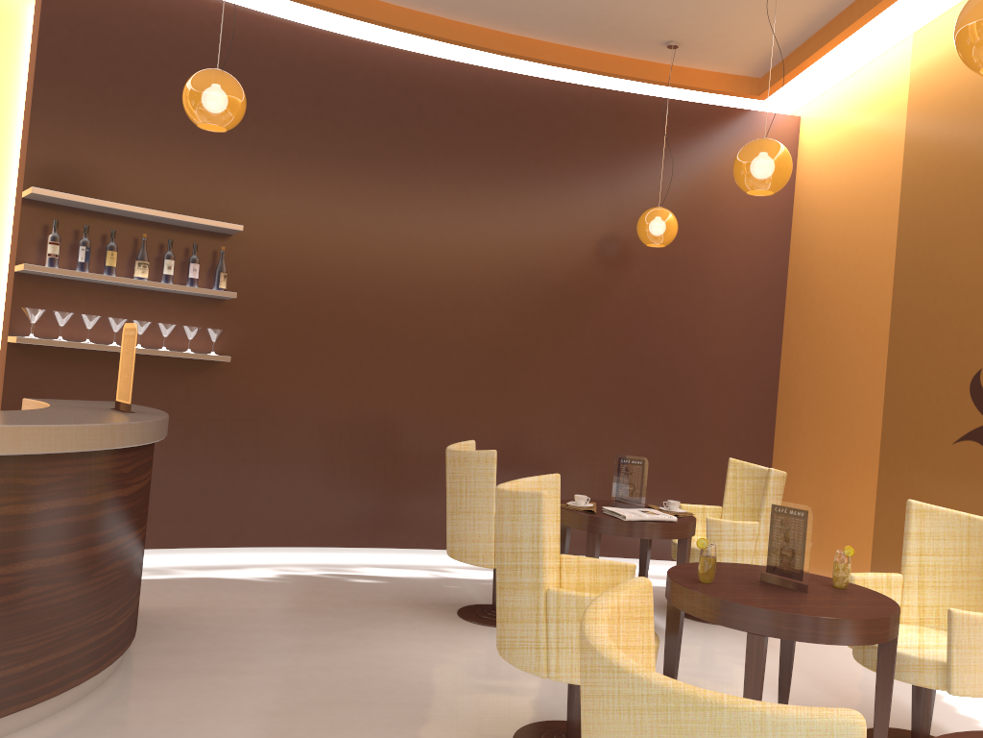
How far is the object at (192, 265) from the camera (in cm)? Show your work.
Endpoints: (196, 243), (191, 287)
Real span ≈ 28.6 cm
Span in the image = sqrt((196 - 191)^2 + (287 - 243)^2) = 44 px
Focal length ≈ 850 px
Depth = focal length * real span / span in the image = 850 * 28.6 / 44 = 552.5 cm
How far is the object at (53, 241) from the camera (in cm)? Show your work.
Endpoints: (56, 219), (51, 267)
Real span ≈ 28.7 cm
Span in the image = sqrt((56 - 51)^2 + (267 - 219)^2) = 48 px
Depth = focal length * real span / span in the image = 850 * 28.7 / 48 = 508.2 cm
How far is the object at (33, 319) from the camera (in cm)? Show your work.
Endpoints: (33, 308), (33, 338)
Real span ≈ 17.8 cm
Span in the image = 338 - 308 = 30 px
Depth = focal length * real span / span in the image = 850 * 17.8 / 30 = 504.3 cm
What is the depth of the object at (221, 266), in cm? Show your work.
Endpoints: (223, 247), (219, 290)
Real span ≈ 29.1 cm
Span in the image = sqrt((223 - 219)^2 + (290 - 247)^2) = 43 px
Depth = focal length * real span / span in the image = 850 * 29.1 / 43 = 575.2 cm
